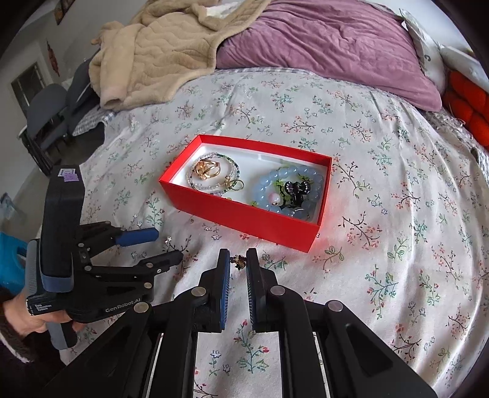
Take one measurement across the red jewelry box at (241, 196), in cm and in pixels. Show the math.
Physical size ≈ 11.0 cm
Opposite edges: (231, 228), (259, 141)
Size in pixels = √((259 - 231)² + (228 - 141)²) = 91 px
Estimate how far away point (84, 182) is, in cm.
35.8
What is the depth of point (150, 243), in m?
0.222
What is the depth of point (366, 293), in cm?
14.2
